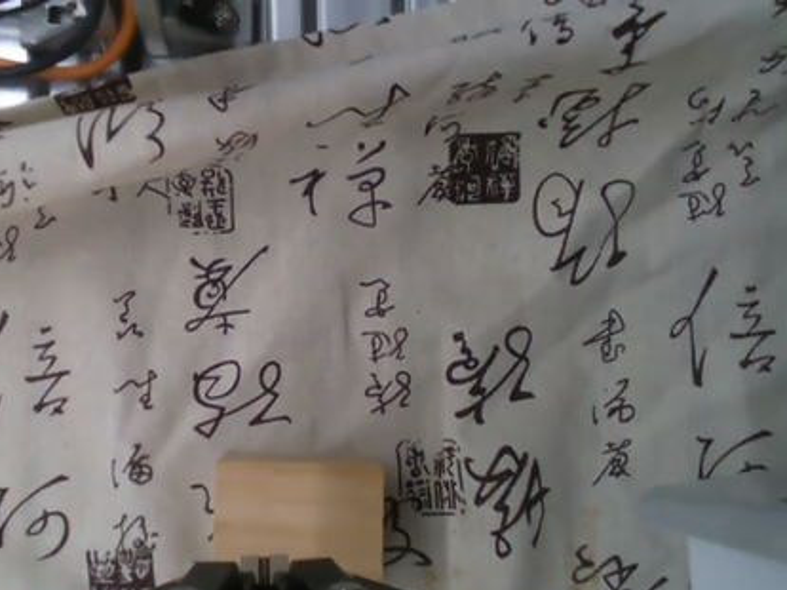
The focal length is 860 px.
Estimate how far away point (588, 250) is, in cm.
36.4
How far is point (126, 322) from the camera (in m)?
0.36
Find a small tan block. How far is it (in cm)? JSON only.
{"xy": [297, 507], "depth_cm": 30.3}
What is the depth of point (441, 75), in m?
0.32
